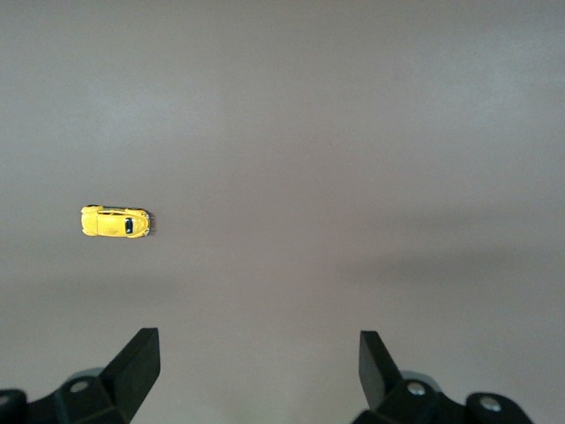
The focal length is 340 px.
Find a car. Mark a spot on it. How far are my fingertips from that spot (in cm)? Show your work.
Where the fingertips would meet: pixel (262, 337), depth ≈ 16.4 cm
Car: pixel (115, 222), depth ≈ 52.4 cm
Ahead = object depth − fingertip depth = 52.4 − 16.4 = 36.0 cm
Right of the fingertips ≈ -25.1 cm
Down from the fingertips ≈ -4.6 cm
Total distance = √(ahead² + right² + down²) = √(36.0² + (-25.1)² + (-4.6)²) = 44.1 cm
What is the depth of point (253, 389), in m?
0.608
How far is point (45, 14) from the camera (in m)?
0.499
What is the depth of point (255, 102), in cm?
51.4
